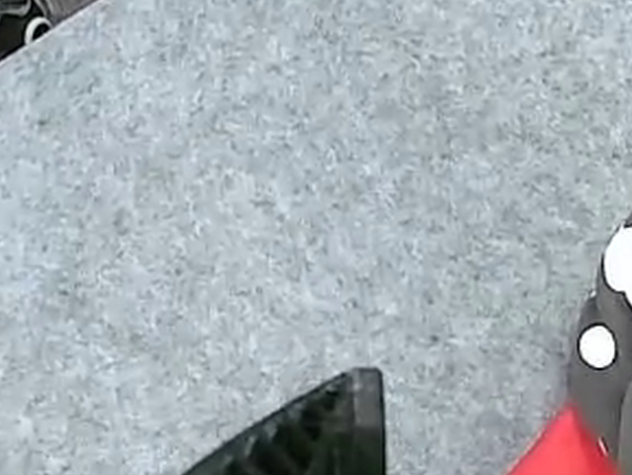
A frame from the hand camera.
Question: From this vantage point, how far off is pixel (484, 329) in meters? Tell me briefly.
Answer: 0.288 metres.

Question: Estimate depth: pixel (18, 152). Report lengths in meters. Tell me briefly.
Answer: Approximately 0.340 metres.

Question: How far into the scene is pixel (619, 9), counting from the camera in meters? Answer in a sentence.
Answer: That's 0.303 metres.

